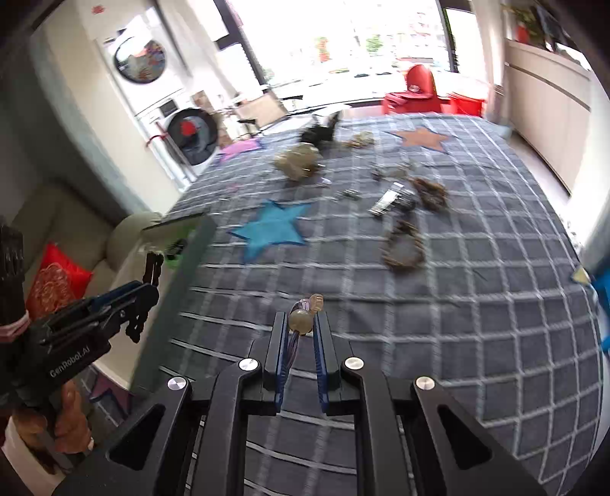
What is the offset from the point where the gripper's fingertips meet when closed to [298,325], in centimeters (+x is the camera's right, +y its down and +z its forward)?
(-0.1, -0.3, -1.0)

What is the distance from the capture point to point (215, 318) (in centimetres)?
26.0

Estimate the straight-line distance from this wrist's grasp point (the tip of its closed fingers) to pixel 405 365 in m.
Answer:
0.107

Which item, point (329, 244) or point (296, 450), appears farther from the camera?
point (329, 244)

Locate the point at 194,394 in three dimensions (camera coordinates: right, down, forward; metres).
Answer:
(-0.034, 0.044, 0.063)

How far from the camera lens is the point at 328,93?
5.762 feet

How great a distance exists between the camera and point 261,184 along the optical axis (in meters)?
0.420

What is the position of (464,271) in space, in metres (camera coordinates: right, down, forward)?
(0.168, 0.011, 0.194)

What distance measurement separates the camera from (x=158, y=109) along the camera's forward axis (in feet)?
4.106

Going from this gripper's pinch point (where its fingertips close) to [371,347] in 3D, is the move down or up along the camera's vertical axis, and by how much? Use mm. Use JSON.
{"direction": "down", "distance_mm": 38}

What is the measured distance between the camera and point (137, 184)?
0.951 meters

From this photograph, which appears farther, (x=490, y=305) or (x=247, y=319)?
(x=247, y=319)

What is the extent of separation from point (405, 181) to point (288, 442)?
13.59 inches

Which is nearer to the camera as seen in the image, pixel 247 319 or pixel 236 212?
pixel 247 319

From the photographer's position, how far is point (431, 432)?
0.041 m

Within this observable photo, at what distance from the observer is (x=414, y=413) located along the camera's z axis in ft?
0.173

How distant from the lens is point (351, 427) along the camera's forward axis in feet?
0.487

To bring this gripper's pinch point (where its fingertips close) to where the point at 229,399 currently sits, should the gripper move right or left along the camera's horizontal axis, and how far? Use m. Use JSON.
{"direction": "left", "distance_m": 0.021}

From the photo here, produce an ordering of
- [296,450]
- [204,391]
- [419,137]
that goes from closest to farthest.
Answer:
[204,391], [296,450], [419,137]

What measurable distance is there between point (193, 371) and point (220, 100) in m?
2.197

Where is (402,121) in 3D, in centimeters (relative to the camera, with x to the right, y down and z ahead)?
(24.1, -32.2, 43.5)

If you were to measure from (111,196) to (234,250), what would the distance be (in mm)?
967

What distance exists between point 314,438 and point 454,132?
555 mm

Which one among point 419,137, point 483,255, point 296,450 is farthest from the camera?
point 419,137

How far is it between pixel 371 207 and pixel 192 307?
0.268 m

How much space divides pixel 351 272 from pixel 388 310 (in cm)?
5.8

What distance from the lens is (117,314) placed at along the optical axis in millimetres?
132
